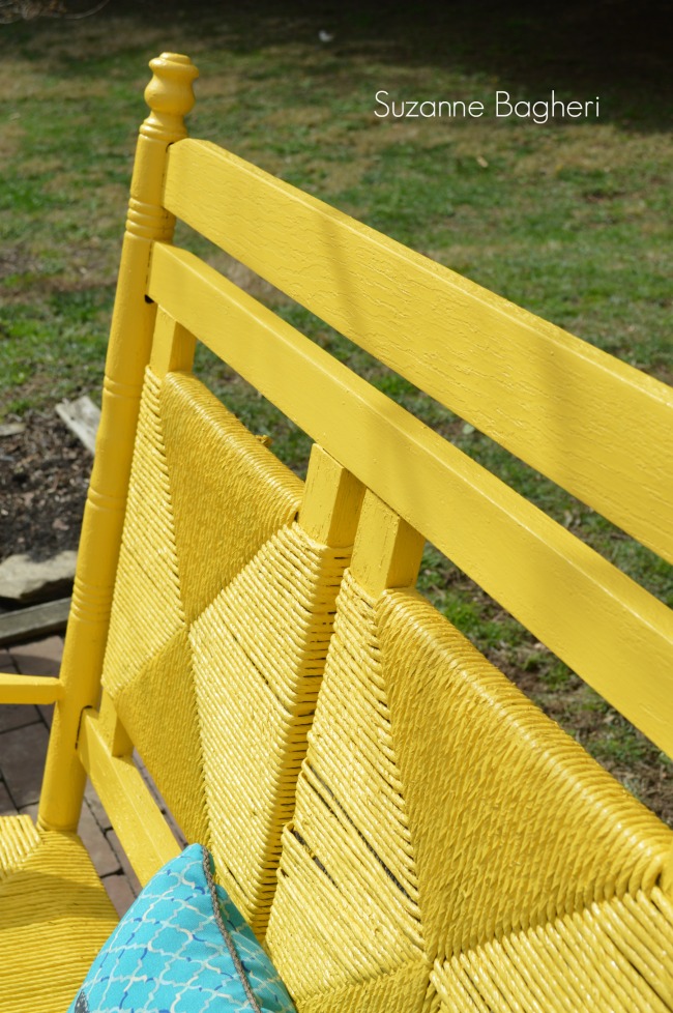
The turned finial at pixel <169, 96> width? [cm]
4.1 centimetres

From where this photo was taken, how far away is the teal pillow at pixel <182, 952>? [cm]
122.7 centimetres

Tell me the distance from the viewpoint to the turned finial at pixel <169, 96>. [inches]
56.6 inches

